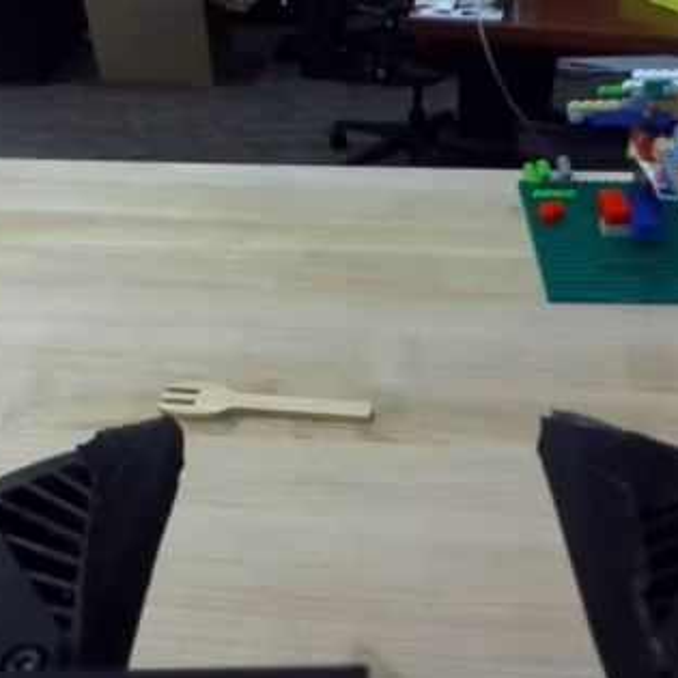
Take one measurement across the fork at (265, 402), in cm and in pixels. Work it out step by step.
Real span ≈ 11.4 cm
Edge pixels: (160, 400), (373, 405)
Span in the image = √((373 − 160)² + (405 − 400)²) = 213 px
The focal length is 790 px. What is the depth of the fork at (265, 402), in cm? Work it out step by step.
Depth = focal length × real span / span in the image = 790 × 11.4 / 213 = 42.3 cm
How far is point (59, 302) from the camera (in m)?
0.50
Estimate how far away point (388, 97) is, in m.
2.76
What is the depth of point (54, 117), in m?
2.64
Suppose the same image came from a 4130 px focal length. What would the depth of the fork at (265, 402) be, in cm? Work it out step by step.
Depth = focal length × real span / span in the image = 4130 × 11.4 / 213 = 221.0 cm
